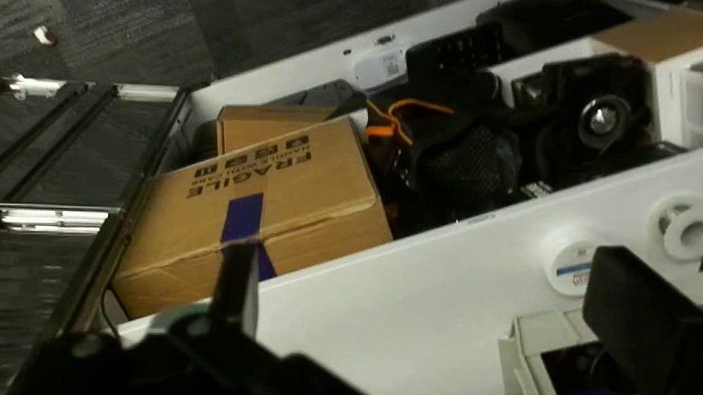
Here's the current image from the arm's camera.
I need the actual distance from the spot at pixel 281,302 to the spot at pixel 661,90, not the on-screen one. About 21.7in.
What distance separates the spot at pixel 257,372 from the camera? About 3.6in.
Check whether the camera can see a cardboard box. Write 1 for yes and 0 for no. 1
